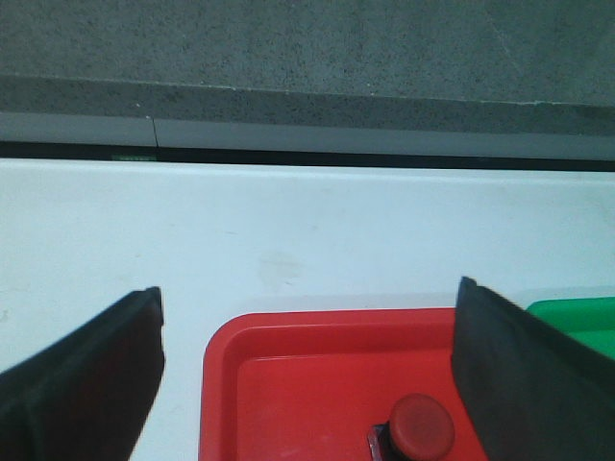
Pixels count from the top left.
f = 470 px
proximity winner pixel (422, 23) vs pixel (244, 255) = pixel (244, 255)
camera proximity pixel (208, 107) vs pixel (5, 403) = pixel (5, 403)
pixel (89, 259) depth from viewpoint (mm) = 416
